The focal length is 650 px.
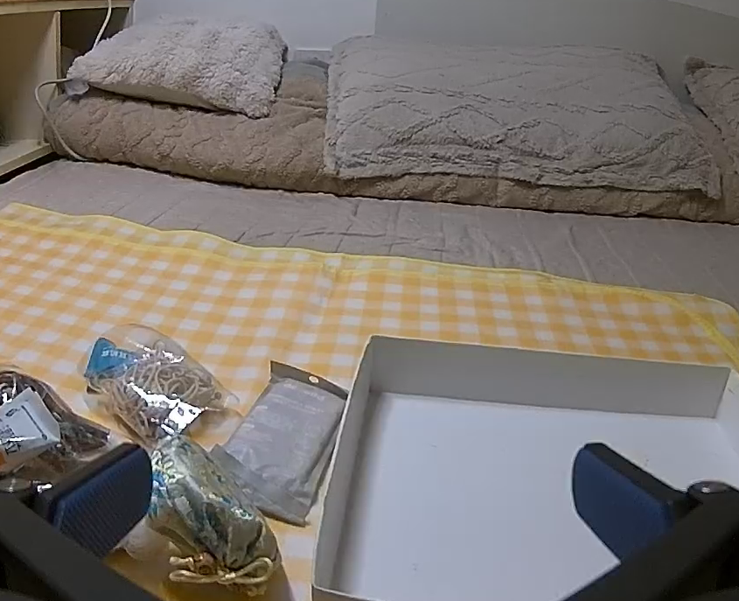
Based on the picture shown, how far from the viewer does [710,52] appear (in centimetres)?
127.3

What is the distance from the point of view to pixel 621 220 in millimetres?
1017

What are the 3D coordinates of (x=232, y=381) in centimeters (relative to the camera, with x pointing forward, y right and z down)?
(53.4, -11.4, 6.8)

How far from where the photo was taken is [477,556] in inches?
14.29

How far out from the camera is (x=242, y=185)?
1.055m

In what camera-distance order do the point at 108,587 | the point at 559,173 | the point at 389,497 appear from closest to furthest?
the point at 108,587 < the point at 389,497 < the point at 559,173

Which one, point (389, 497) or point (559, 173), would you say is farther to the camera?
point (559, 173)

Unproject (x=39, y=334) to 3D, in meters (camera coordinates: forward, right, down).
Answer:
(0.552, -0.306, 0.033)

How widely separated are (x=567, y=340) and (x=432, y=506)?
0.961 ft

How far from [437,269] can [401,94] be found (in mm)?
446

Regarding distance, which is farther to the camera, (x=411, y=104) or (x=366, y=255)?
(x=411, y=104)

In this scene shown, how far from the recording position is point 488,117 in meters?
1.059

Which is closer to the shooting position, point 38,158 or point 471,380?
point 471,380

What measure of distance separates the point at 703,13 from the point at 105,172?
1300 mm

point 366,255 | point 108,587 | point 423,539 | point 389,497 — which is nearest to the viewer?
point 108,587

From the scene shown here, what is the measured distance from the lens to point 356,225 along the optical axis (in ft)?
2.992

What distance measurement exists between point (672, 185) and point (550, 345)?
1.894 ft

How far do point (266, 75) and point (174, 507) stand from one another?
0.970 metres

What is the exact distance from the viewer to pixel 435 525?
387 mm

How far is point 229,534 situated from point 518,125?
3.017 ft

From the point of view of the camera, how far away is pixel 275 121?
1085 mm

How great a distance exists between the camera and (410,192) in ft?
3.421

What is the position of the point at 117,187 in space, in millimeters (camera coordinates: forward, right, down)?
(964, -396, -176)
